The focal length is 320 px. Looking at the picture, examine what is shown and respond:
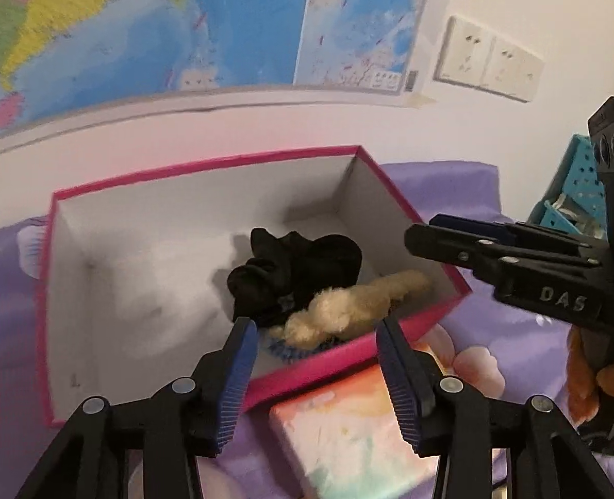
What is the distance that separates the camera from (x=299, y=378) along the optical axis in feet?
0.566

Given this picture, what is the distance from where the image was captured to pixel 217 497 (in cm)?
10.6

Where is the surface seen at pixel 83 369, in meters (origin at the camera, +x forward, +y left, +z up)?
(0.179, 0.165, -0.089)

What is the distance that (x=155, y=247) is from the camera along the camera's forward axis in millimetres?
286

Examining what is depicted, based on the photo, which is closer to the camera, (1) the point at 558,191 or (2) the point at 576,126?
(2) the point at 576,126

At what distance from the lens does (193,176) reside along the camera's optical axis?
0.246 m

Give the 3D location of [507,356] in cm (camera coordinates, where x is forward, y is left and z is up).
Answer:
(27.3, -21.0, -11.5)

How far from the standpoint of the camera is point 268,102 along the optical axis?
281 mm

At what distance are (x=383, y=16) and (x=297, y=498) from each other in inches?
16.66

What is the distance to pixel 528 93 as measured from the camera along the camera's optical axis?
0.390m

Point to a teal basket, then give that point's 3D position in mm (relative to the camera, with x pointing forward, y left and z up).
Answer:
(574, 190), at (611, -707, 151)

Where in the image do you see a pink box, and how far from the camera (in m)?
(73,294), 0.203 m

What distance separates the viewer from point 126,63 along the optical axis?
0.196m

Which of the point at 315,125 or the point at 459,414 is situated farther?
the point at 315,125

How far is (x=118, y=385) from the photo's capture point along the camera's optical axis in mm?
205

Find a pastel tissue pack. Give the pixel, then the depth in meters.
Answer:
(357, 443), 0.161 meters

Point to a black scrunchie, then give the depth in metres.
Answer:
(295, 268), 0.256 metres

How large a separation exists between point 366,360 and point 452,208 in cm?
33.6

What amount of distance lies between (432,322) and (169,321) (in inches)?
8.40

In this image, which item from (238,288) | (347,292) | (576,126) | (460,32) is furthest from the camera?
(576,126)

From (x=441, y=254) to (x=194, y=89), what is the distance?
0.237m

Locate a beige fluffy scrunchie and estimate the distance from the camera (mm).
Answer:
(357, 304), 206 mm
